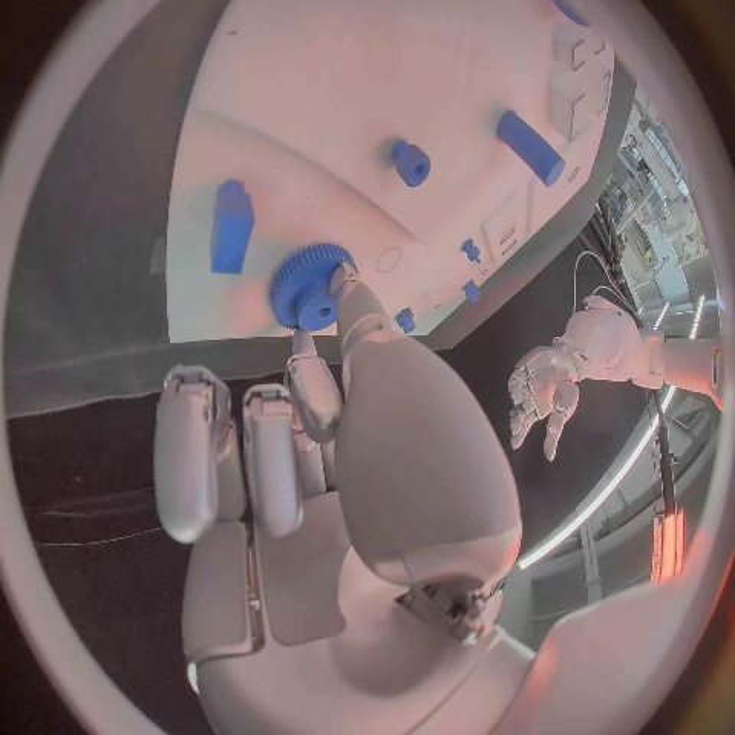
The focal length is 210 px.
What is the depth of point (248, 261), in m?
0.10
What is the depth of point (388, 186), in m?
0.08
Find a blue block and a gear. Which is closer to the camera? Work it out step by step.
Blue block: pixel (231, 225), depth ≈ 5.4 cm
Gear: pixel (308, 285), depth ≈ 11.5 cm
Compare the depths: 5.4 < 11.5
Answer: blue block
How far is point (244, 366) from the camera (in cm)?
17.6
